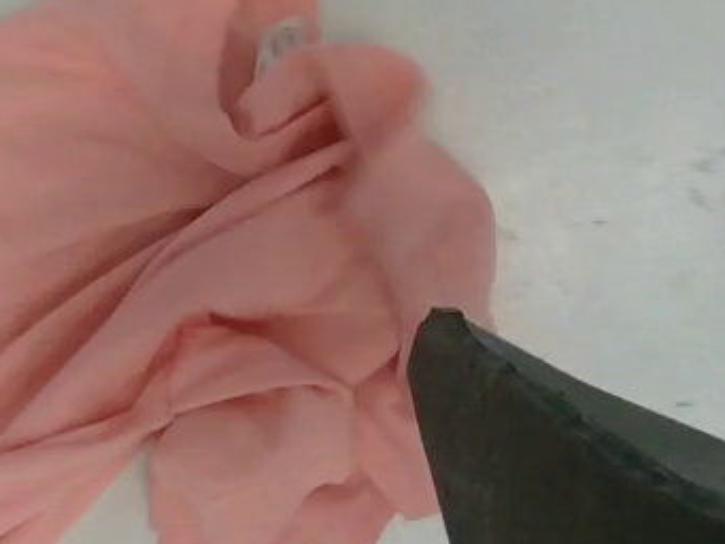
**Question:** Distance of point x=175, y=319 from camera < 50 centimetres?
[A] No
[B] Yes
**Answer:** B

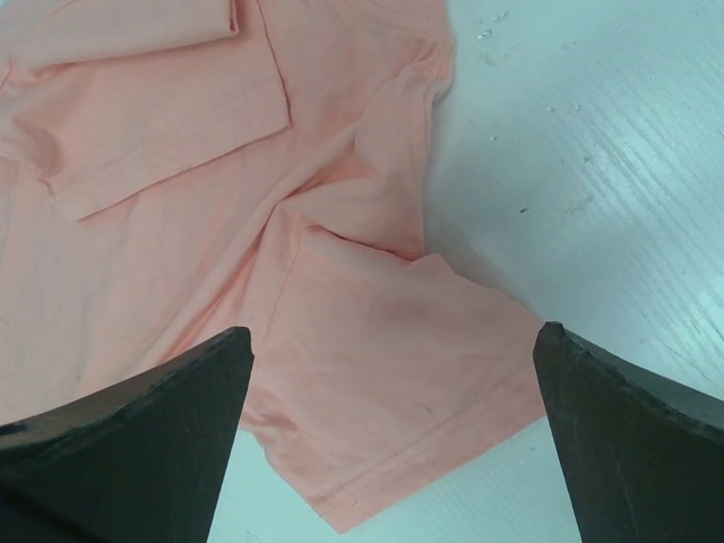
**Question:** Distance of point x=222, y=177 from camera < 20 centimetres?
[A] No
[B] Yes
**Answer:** A

